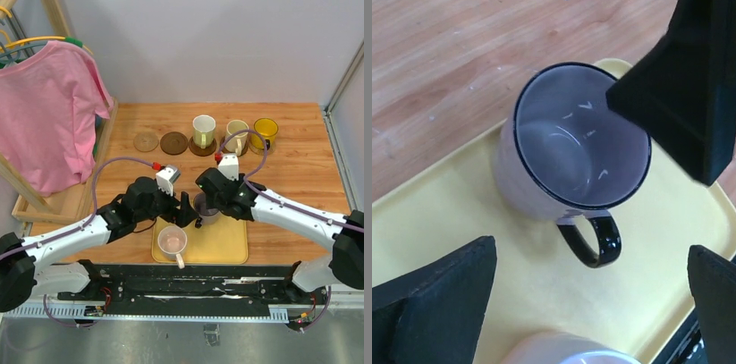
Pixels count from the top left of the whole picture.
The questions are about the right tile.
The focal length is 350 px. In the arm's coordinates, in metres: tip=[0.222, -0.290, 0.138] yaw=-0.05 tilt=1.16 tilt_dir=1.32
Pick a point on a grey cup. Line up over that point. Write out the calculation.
Grey cup: at (569, 143)
Going straight down, the gripper lands at: (522, 264)
Offset right in the image: about 0.025 m
Offset up in the image: about 0.094 m
Image right, in the arm's axes = (cos(yaw), sin(yaw)) = (cos(-0.05), sin(-0.05)) = (0.999, -0.050)
Image up, in the arm's axes = (-sin(yaw), cos(yaw)) = (0.050, 0.999)
Move = offset right * image right + offset up * image up = 0.025 * (0.999, -0.050) + 0.094 * (0.050, 0.999) = (0.030, 0.093) m
Target = tip + move = (0.222, -0.290) + (0.030, 0.093) = (0.252, -0.197) m
Length of the move = sqrt(0.030^2 + 0.093^2) = 0.098 m
Lined up already (within 0.02 m)? 0.098 >= 0.02, so no
